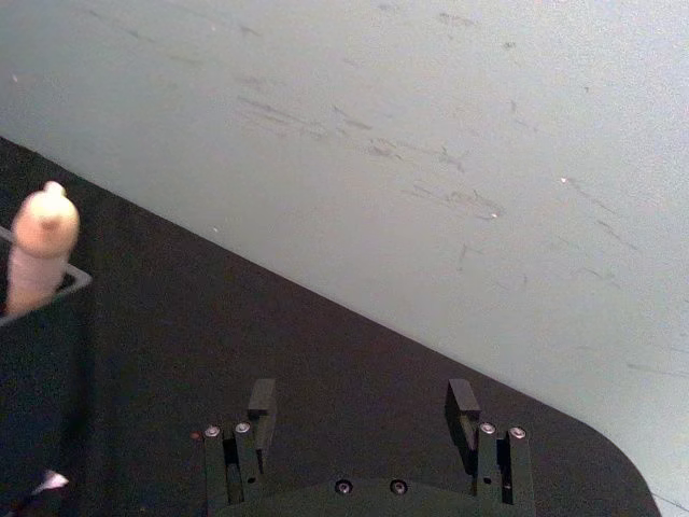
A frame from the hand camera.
<question>Can you estimate how far the spoon at (42, 248) is from pixel (683, 222)? Use millimetres.</question>
<answer>431mm</answer>
<question>Is the spoon at (42, 248) nearer to the camera than pixel (683, 222), or the other way round?</question>
<answer>the spoon at (42, 248)</answer>
<question>what is distance of pixel (346, 122) to the camera
Use millimetres.</question>
<answer>393mm</answer>
<question>Determine whether pixel (151, 309) is located at a distance greater than 200mm from the camera.</question>
<answer>yep</answer>
<question>Is pixel (142, 117) more than 200mm from where the picture was taken?</question>
<answer>yep</answer>
